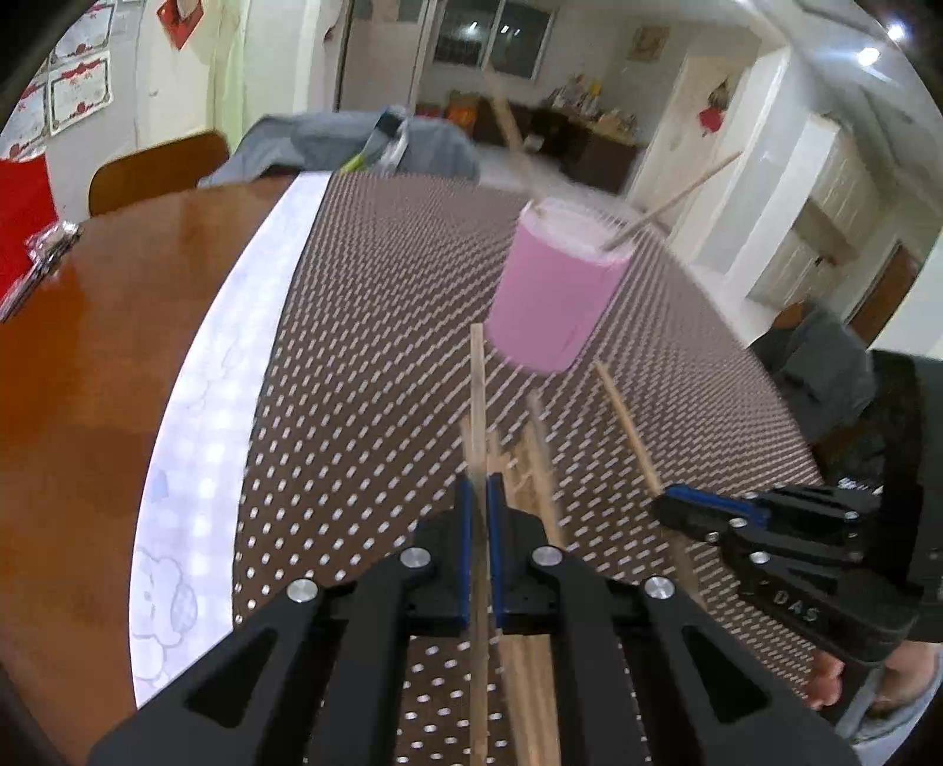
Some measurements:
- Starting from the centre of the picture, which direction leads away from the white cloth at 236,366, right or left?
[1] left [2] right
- [2]
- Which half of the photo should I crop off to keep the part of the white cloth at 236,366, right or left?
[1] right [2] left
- [1]
